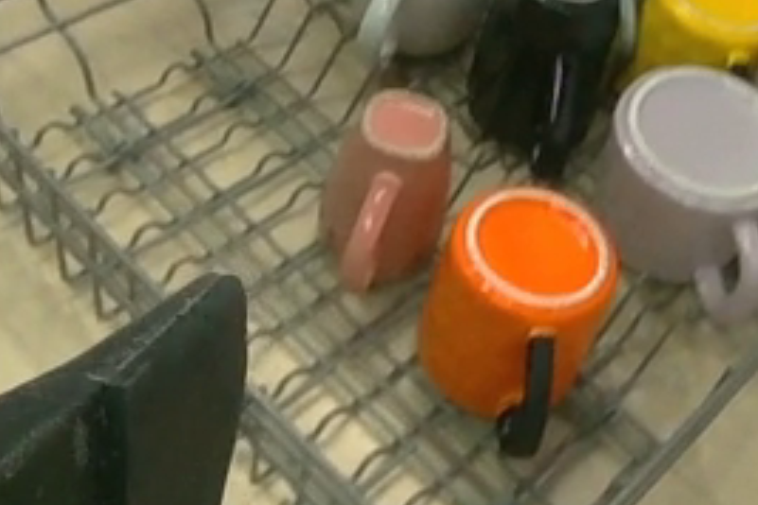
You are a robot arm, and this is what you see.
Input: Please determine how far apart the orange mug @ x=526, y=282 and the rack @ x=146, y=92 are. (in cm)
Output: 28.8 cm.
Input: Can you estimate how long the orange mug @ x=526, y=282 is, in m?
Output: 0.115 m.
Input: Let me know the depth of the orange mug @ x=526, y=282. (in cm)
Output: 51.6 cm.
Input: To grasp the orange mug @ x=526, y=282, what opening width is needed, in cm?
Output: 7.9 cm.
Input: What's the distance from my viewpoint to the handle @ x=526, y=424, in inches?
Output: 20.1 in.
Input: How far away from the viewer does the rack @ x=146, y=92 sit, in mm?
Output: 665 mm.
